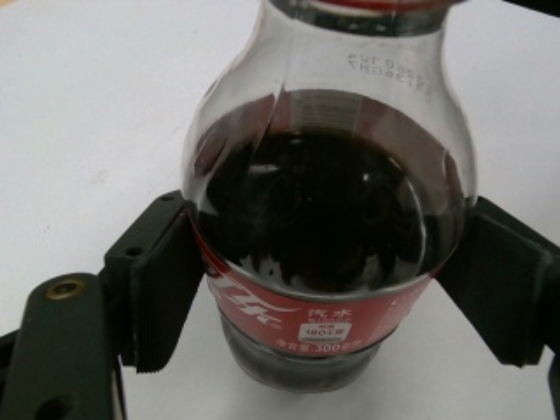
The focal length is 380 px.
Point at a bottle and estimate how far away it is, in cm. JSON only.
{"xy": [329, 167], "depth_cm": 6.9}
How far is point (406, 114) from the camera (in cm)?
6.8
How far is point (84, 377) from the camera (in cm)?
5.0
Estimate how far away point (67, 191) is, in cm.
22.2
